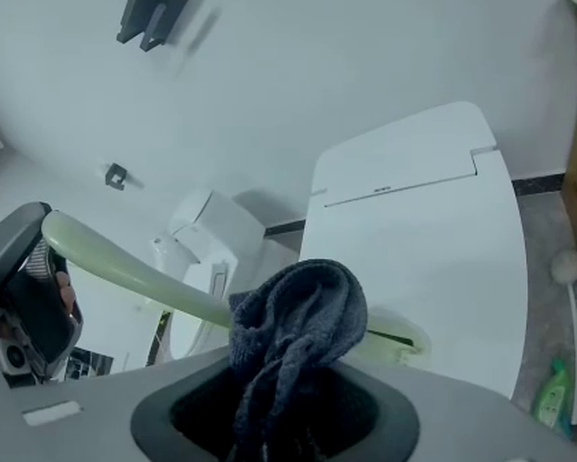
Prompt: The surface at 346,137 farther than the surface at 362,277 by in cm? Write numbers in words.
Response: Twenty-nine centimetres.

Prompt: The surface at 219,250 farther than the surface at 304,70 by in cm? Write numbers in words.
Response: Forty-one centimetres.

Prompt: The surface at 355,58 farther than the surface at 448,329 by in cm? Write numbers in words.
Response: Nineteen centimetres.

